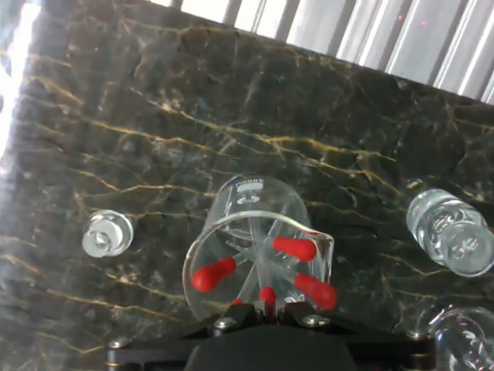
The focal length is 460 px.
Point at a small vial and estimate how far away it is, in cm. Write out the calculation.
Position in the image: (108, 233)
Endpoints: (108, 210), (108, 256)
Span in the image = 256 - 210 = 46 px
Physical span ≈ 3.5 cm
Depth = focal length × physical span / span in the image = 460 × 3.5 / 46 = 35.0 cm
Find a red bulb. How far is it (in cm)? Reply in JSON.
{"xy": [298, 247], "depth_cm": 27.3}
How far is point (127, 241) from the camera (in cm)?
37.2
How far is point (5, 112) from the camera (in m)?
0.351
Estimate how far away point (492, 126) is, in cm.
36.2
